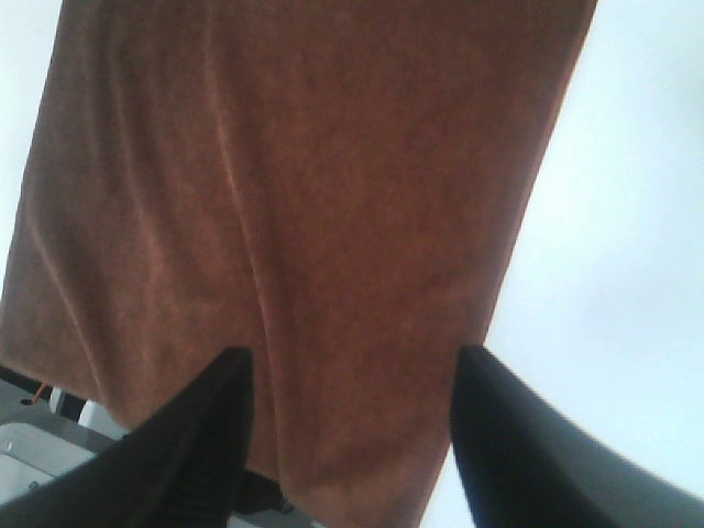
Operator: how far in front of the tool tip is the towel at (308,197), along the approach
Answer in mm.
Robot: 213
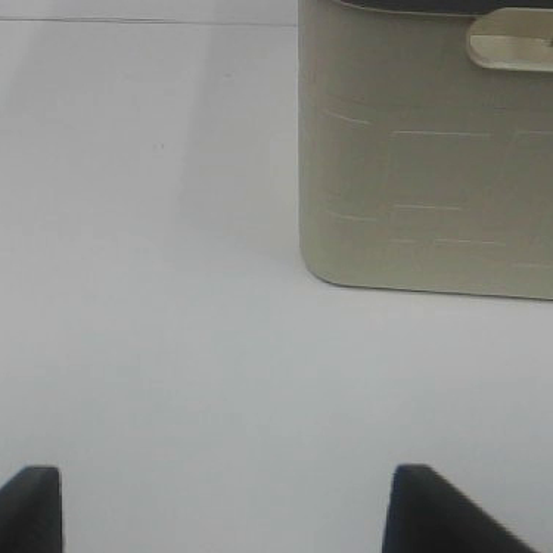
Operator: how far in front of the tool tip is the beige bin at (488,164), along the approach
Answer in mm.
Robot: 280
